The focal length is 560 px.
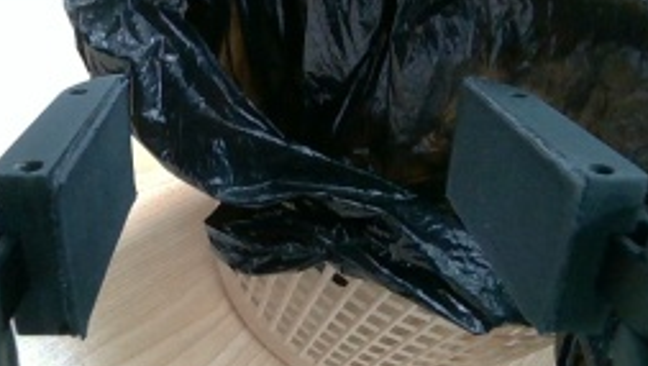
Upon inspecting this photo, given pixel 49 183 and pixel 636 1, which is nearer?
pixel 49 183

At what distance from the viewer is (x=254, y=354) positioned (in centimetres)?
30.5

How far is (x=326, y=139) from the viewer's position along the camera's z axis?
14.2cm

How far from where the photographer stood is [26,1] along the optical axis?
41.8cm

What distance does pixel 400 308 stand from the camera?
0.736 ft

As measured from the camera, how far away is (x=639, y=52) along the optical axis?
0.102 metres

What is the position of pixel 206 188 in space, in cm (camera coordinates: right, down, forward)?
(-3.0, 0.1, 14.0)

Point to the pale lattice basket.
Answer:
[347,321]

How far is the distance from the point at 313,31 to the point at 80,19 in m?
0.079

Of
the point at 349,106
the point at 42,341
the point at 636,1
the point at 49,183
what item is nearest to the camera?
the point at 49,183

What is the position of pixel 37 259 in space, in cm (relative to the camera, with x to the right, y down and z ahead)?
(-4.0, 1.1, 7.4)

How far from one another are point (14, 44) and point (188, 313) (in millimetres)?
246

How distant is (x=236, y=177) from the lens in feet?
0.452

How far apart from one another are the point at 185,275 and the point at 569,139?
270 millimetres

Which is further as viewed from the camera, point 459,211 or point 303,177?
point 303,177

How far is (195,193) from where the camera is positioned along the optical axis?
14.03 inches

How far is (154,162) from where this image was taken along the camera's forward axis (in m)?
0.360

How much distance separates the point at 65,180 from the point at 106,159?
0.018 m
